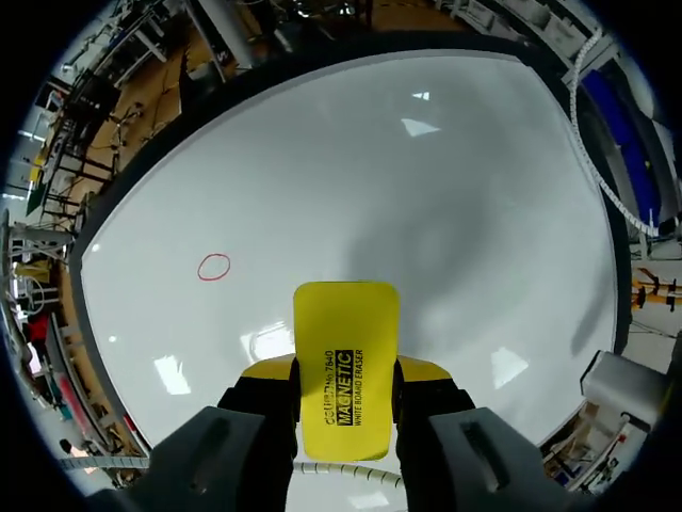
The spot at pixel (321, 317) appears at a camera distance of 91 mm.
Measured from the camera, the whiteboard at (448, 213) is 169 mm away.
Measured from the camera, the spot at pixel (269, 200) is 175 mm away.
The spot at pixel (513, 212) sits 165 mm from the camera.
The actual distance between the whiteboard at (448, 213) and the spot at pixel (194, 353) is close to 275 mm.
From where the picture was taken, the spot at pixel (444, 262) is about 169 mm away.
